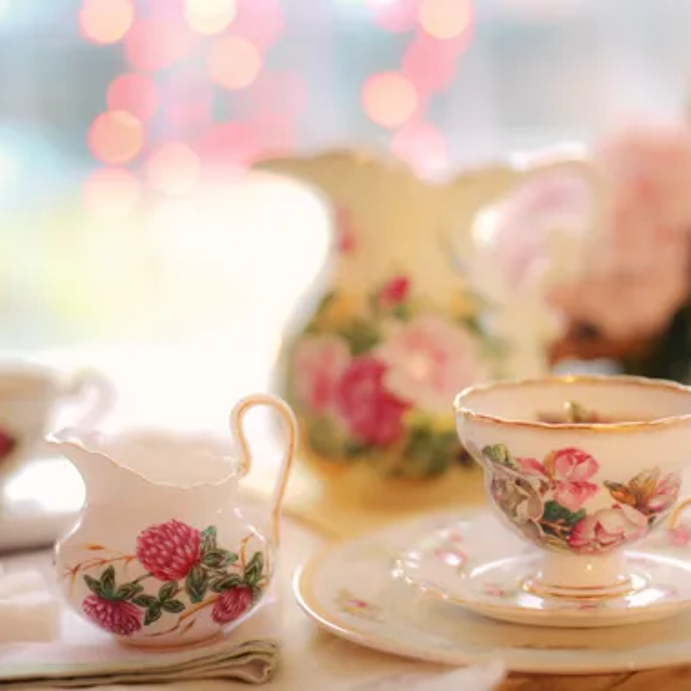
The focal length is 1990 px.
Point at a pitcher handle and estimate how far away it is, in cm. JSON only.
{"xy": [246, 451], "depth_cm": 73.6}
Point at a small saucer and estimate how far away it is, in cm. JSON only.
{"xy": [644, 597], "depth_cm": 71.3}
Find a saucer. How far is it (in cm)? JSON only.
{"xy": [671, 640], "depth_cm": 67.5}
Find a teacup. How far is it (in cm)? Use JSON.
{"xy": [590, 468], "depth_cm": 70.7}
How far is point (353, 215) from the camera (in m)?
0.93
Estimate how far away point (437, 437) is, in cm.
90.3
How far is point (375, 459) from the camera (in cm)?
90.5
